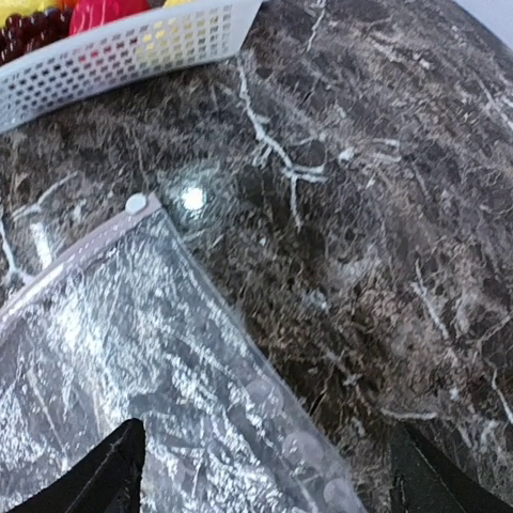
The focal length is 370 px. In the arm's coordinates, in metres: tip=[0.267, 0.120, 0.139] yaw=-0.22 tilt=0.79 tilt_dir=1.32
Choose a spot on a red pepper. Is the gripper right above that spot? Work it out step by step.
Red pepper: at (96, 15)
Where the gripper would land: (261, 411)
Gap right in the picture ≈ -0.148 m
Gap up in the picture ≈ 0.303 m
Picture right, in the arm's axes = (cos(yaw), sin(yaw)) = (cos(-0.22), sin(-0.22)) = (0.976, -0.218)
Picture up, in the arm's axes = (-sin(yaw), cos(yaw)) = (0.218, 0.976)
Move = gap right × picture right + gap up × picture up = -0.148 × (0.976, -0.218) + 0.303 × (0.218, 0.976) = (-0.078, 0.328) m
New position = tip + move = (0.267, 0.120) + (-0.078, 0.328) = (0.189, 0.448) m
Length of the move = √((-0.078)² + 0.328²) = 0.337 m
Lined up (within 0.02 m)? 0.337 ≥ 0.02, so no
